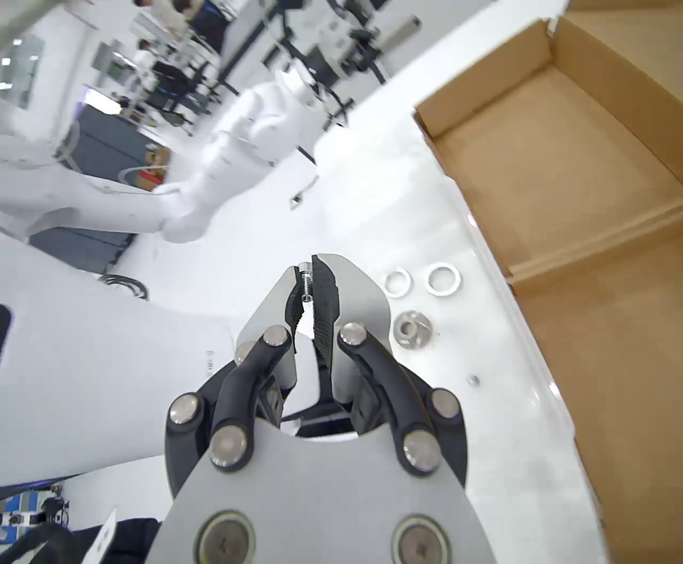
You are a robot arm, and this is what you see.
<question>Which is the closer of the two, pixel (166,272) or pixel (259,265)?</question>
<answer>Pixel (259,265).</answer>
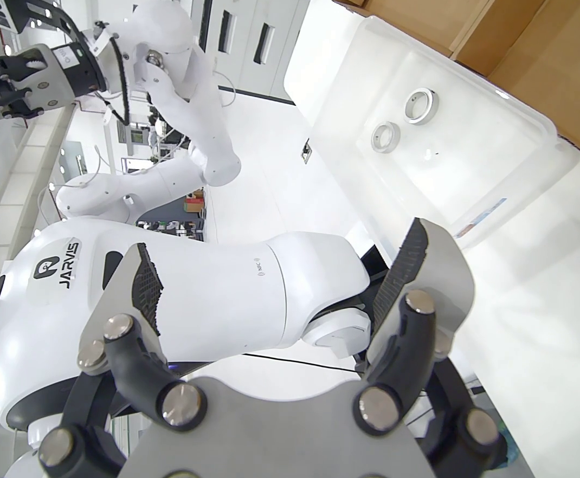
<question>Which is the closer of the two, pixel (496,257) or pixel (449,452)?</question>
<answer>Pixel (449,452).</answer>
